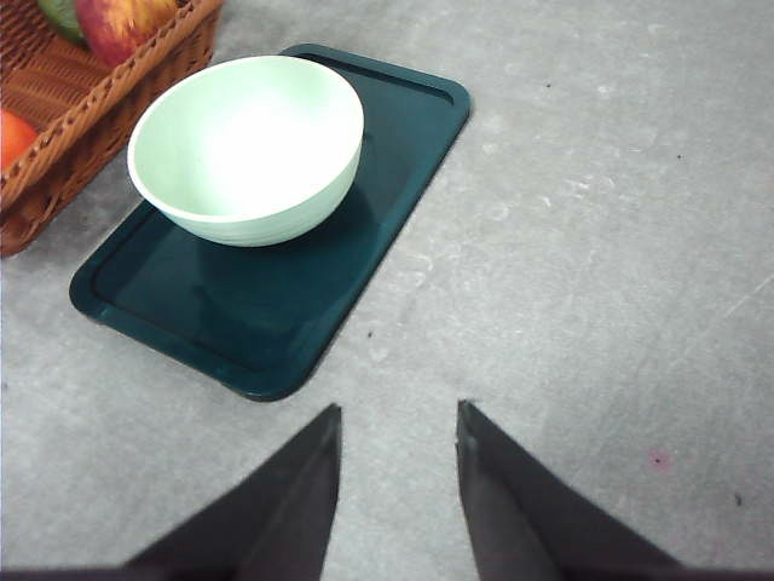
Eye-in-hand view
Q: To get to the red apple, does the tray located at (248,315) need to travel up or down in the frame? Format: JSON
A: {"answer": "up"}
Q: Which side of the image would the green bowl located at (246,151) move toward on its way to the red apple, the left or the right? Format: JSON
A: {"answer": "left"}
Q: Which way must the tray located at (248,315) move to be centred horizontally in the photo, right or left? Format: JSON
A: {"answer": "right"}
